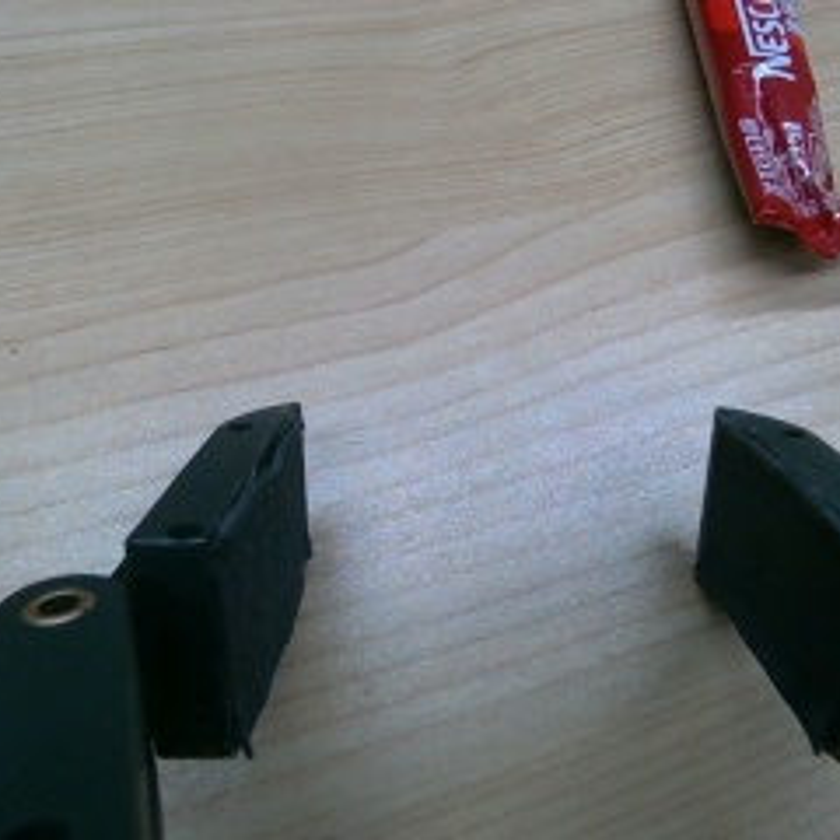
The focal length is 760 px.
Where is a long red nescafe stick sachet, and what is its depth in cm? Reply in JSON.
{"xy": [750, 43], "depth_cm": 14.5}
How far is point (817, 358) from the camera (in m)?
0.129
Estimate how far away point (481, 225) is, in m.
0.143
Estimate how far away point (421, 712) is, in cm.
10.0
